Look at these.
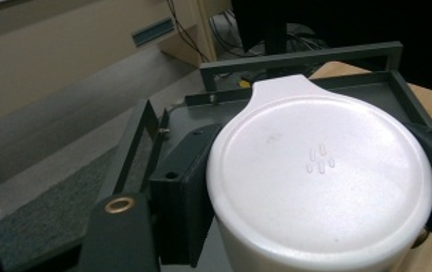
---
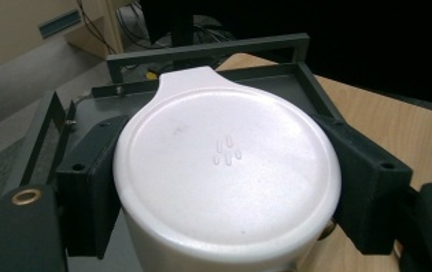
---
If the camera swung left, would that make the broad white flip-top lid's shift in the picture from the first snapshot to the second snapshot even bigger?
no

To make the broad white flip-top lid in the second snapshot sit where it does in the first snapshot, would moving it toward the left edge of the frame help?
no

